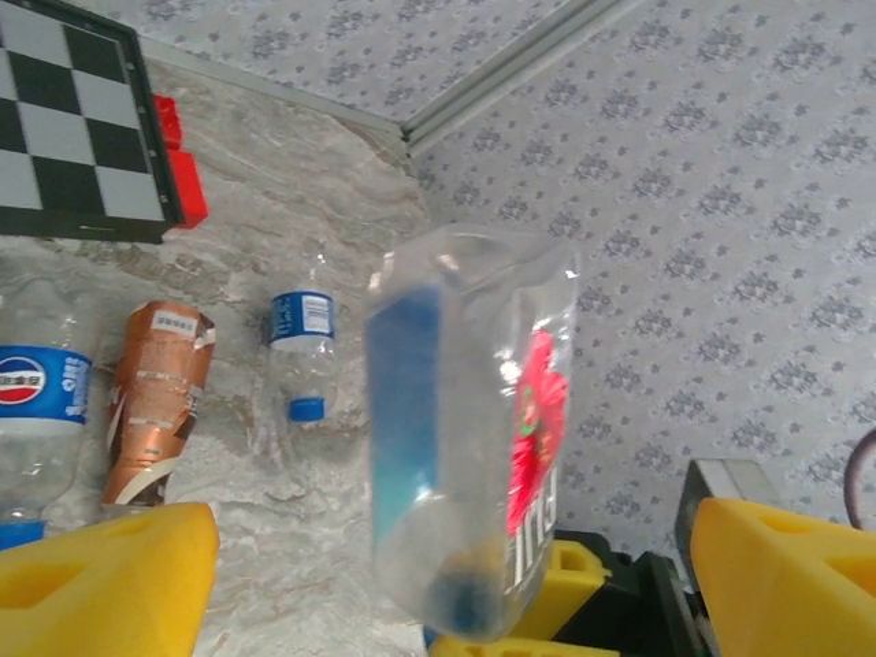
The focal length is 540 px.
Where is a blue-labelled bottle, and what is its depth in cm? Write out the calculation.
Pixel: (49, 325)
Endpoints: (49, 279), (49, 503)
Size in the image = 503 - 279 = 224 px
Real size ≈ 13.1 cm
Depth = focal length * real size / size in the image = 540 * 13.1 / 224 = 31.6 cm
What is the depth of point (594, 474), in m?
0.781
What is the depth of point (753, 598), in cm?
7.6
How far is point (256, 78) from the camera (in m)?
0.622
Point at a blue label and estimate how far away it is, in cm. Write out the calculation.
Pixel: (44, 379)
Endpoints: (41, 418), (46, 347)
Size in the image = sqrt((46 - 41)^2 + (418 - 347)^2) = 71 px
Real size ≈ 4.1 cm
Depth = focal length * real size / size in the image = 540 * 4.1 / 71 = 31.2 cm
